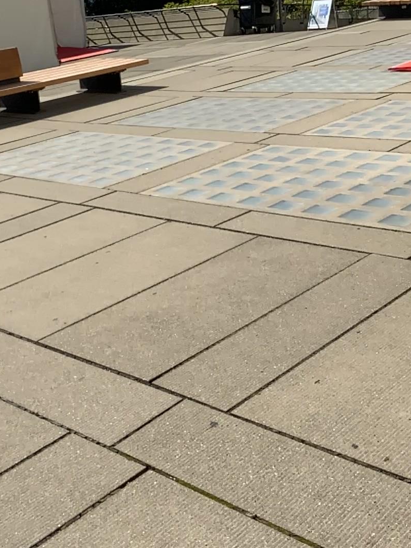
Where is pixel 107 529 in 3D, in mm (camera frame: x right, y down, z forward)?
(-292, 755, 2468)

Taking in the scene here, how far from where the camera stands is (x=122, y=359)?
349cm

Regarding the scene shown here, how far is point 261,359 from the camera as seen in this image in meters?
3.39

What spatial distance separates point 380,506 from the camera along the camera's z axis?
2457 millimetres

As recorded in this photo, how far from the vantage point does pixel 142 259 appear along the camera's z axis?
471 cm

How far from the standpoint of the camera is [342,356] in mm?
3360

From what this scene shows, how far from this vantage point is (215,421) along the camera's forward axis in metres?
2.97

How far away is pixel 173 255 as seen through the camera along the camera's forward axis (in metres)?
4.72

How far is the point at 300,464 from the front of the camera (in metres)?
2.69

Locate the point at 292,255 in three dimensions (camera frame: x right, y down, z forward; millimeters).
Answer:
(469, -101, 4518)

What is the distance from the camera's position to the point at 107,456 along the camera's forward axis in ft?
9.29
